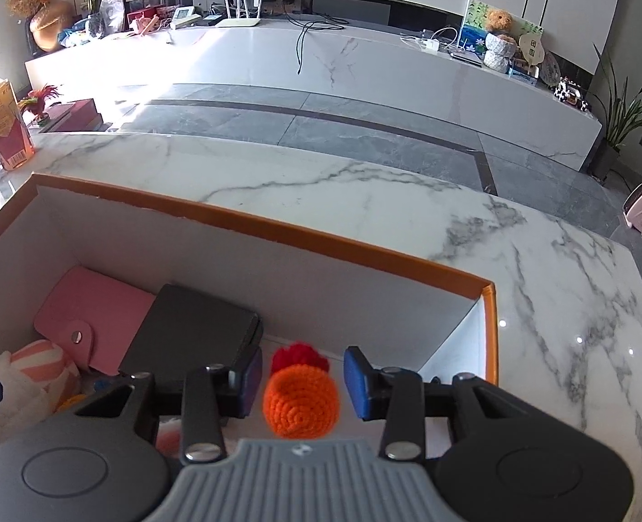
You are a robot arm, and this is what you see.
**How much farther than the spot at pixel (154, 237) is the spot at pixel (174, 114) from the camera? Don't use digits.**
One thousand ninety-seven millimetres.

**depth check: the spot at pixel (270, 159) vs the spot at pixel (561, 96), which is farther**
The spot at pixel (561, 96).

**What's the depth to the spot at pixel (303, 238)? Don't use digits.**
One hundred fifty-five millimetres.

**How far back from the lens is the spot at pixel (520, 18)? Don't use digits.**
One thousand seventy-five millimetres.

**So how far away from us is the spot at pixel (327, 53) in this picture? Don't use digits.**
One thousand two hundred eighty millimetres.

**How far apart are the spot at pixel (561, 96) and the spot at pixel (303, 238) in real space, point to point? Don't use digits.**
One thousand seven hundred five millimetres.

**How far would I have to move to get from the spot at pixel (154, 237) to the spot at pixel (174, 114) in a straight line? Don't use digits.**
One thousand three hundred seventy millimetres.

